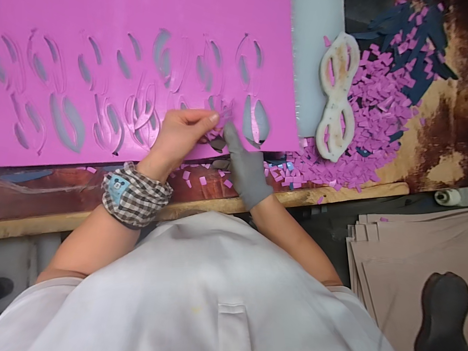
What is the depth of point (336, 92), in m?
0.36
